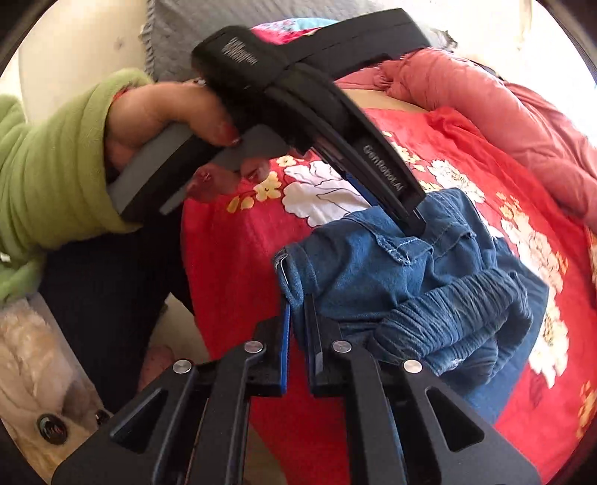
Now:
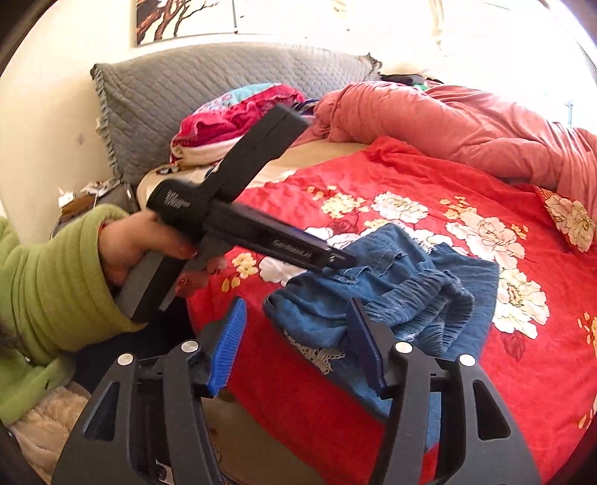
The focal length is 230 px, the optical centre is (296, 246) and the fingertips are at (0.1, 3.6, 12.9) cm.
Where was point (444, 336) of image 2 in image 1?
[495, 365]
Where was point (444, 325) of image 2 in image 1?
[498, 349]
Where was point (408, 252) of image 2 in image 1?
[475, 233]
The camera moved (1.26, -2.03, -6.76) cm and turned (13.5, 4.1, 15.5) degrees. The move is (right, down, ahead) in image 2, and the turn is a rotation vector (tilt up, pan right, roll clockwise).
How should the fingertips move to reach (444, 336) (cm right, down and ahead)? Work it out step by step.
Match in image 1: (495, 365)
Lens distortion: too large to triangulate
Depth by eye ≈ 15.4 cm
Right of the camera ≈ 12.6 cm
Down from the camera ≈ 7.7 cm
From the fingertips = (right, down, depth) - fingertips = (12.6, 7.7, 15.4) - (0.1, 3.6, 12.9) = (12.5, 4.1, 2.5) cm
Would closing now pinch that exact spot? no
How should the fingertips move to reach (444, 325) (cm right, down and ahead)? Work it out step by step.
Match in image 1: (498, 349)
Lens distortion: too large to triangulate
Depth by eye ≈ 16.5 cm
Right of the camera ≈ 13.2 cm
Down from the camera ≈ 7.1 cm
From the fingertips = (right, down, depth) - fingertips = (13.2, 7.1, 16.5) - (0.1, 3.6, 12.9) = (13.1, 3.5, 3.6) cm
Would closing now pinch that exact spot? no
